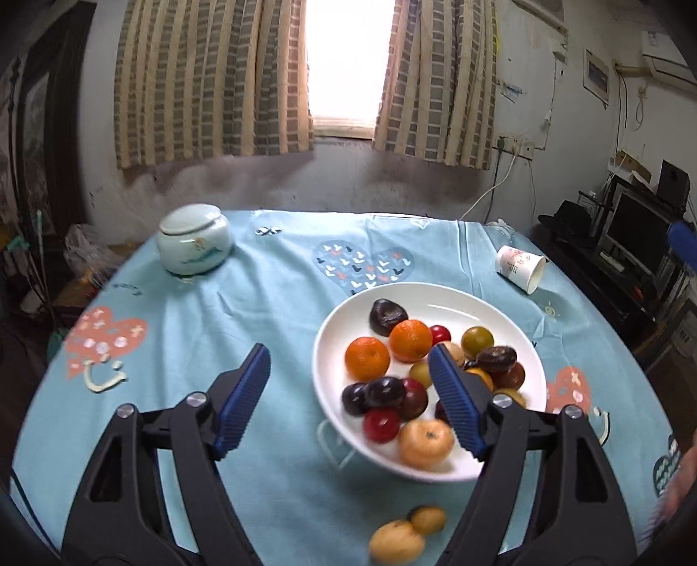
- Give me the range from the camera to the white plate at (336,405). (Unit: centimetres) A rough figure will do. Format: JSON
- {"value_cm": 21}
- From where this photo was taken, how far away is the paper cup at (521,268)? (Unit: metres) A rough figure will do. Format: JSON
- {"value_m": 0.39}
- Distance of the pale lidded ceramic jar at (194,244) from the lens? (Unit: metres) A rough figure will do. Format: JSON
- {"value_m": 0.35}
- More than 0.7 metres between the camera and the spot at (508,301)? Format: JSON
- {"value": false}
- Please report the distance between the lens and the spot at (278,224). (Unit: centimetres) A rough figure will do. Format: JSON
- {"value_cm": 52}
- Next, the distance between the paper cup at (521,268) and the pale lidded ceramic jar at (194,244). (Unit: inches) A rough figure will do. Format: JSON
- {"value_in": 21}
